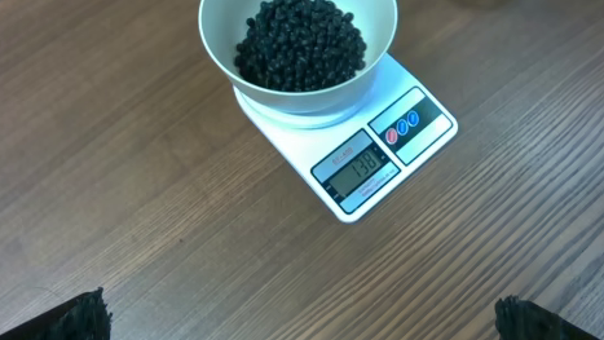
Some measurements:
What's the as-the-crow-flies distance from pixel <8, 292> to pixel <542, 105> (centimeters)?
Estimated: 54.5 centimeters.
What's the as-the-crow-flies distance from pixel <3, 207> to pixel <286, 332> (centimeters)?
Estimated: 29.8 centimeters.
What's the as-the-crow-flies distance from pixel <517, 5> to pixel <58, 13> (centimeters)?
Estimated: 53.1 centimeters.
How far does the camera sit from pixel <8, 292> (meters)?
I'd estimate 0.380 meters.
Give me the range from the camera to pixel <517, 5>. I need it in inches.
18.6 inches or so.
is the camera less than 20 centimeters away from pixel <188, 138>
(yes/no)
no
